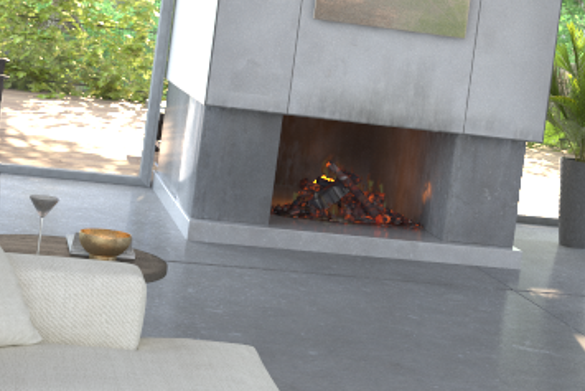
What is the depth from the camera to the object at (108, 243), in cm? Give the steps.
Edges: (79, 242), (131, 245)
Actual size across the line of sight ≈ 17.8 cm
Size in the image = √((131 − 79)² + (245 − 242)²) = 52 px
Focal length ≈ 1460 px
Depth = focal length × actual size / size in the image = 1460 × 17.8 / 52 = 499.8 cm
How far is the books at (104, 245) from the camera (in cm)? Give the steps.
Edges: (70, 242), (132, 246)
Actual size across the line of sight ≈ 22.1 cm
Size in the image = √((132 − 70)² + (246 − 242)²) = 62 px
Depth = focal length × actual size / size in the image = 1460 × 22.1 / 62 = 520.4 cm
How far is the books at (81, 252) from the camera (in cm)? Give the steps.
Edges: (67, 243), (134, 251)
Actual size across the line of sight ≈ 24.1 cm
Size in the image = √((134 − 67)² + (251 − 243)²) = 67 px
Depth = focal length × actual size / size in the image = 1460 × 24.1 / 67 = 525.2 cm
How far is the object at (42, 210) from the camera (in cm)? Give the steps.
Edges: (32, 194), (39, 254)
Actual size across the line of sight ≈ 19.7 cm
Size in the image = √((39 − 32)² + (254 − 194)²) = 60 px
Depth = focal length × actual size / size in the image = 1460 × 19.7 / 60 = 479.4 cm
